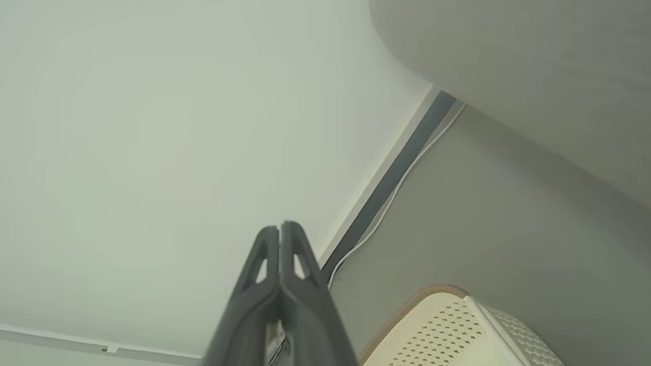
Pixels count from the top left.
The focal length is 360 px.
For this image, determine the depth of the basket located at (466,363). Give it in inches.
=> 22.0 in
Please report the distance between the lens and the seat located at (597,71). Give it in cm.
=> 19.8 cm
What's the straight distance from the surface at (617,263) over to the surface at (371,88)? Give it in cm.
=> 48.5 cm
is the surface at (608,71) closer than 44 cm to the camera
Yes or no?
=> yes
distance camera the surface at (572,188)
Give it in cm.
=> 54.3 cm
